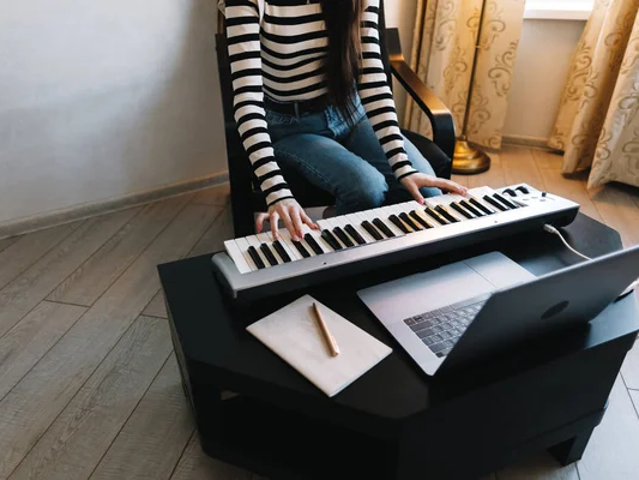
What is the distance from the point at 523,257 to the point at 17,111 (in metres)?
1.64

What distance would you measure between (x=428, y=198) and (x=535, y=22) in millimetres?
1701

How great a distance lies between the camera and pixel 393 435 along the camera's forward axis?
0.69 m

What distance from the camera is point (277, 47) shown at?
121 cm

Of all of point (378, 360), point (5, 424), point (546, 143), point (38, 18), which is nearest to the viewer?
point (378, 360)

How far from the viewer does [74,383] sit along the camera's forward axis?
1208mm

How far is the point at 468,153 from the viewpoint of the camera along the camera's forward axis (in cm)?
238

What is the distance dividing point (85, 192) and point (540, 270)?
5.43 feet

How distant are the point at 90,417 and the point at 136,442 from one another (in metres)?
0.14

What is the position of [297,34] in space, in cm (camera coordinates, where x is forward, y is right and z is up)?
(121, -5, 50)

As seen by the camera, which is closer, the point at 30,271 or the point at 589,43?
the point at 30,271

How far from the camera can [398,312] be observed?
837 millimetres

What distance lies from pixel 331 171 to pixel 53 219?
122 centimetres

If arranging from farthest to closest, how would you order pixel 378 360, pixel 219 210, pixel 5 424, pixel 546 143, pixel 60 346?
pixel 546 143, pixel 219 210, pixel 60 346, pixel 5 424, pixel 378 360

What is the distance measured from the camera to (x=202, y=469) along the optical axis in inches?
40.0

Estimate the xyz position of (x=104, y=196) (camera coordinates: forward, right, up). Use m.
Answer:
(1.95, -0.86, 0.17)

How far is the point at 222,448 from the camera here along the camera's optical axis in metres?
0.91

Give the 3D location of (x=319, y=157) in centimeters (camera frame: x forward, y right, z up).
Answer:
(125, 0, 21)

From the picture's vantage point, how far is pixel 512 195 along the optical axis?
1.10 metres

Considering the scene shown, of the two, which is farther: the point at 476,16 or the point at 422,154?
the point at 476,16

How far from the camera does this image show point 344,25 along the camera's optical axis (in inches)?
47.5

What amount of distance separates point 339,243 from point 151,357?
0.68 meters
